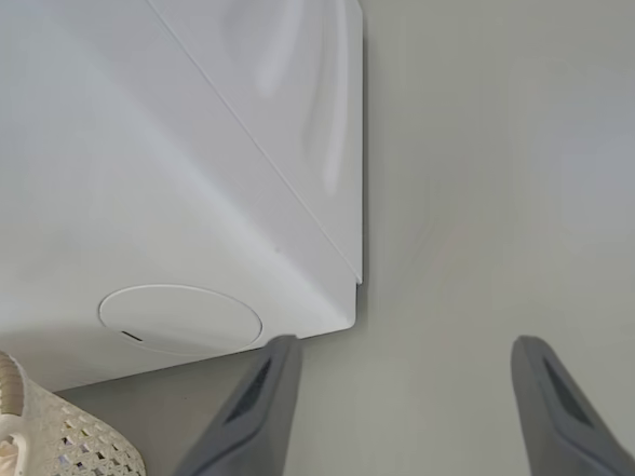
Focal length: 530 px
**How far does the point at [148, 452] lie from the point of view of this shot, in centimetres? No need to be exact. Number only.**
42

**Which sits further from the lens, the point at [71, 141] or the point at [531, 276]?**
point at [531, 276]

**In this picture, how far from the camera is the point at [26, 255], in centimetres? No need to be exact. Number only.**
31

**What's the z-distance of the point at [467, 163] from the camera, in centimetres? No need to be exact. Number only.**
43

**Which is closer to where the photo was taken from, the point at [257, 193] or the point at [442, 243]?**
point at [257, 193]

